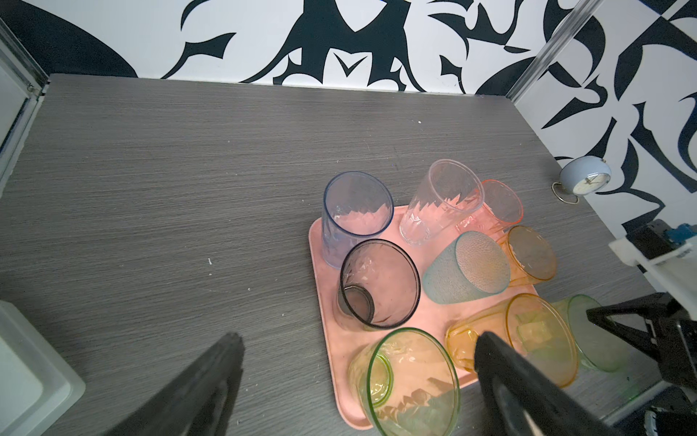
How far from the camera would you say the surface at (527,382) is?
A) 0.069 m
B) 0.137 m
A) 0.069 m
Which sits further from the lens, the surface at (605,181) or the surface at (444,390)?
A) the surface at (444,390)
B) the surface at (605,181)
B) the surface at (605,181)
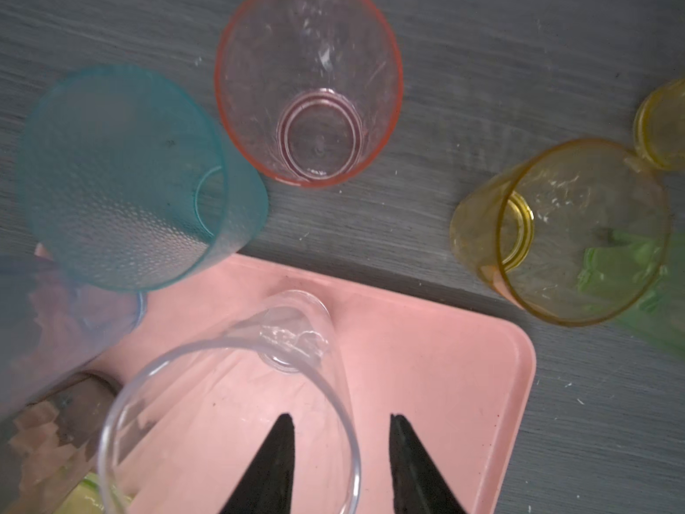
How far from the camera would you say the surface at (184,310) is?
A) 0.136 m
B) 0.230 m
B) 0.230 m
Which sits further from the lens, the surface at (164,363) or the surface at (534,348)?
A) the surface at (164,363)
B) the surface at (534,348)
B) the surface at (534,348)
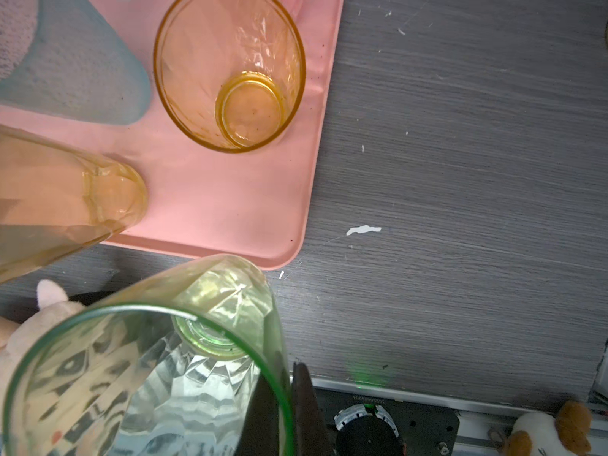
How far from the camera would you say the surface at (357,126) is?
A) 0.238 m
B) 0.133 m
A) 0.238 m
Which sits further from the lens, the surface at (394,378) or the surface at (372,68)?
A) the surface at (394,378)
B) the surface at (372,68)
A) the surface at (394,378)
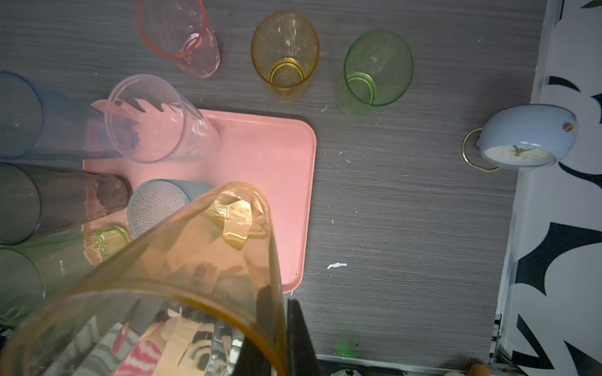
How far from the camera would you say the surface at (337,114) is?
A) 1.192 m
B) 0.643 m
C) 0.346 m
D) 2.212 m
C) 0.346 m
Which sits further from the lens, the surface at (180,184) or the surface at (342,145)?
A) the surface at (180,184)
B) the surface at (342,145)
B) the surface at (342,145)
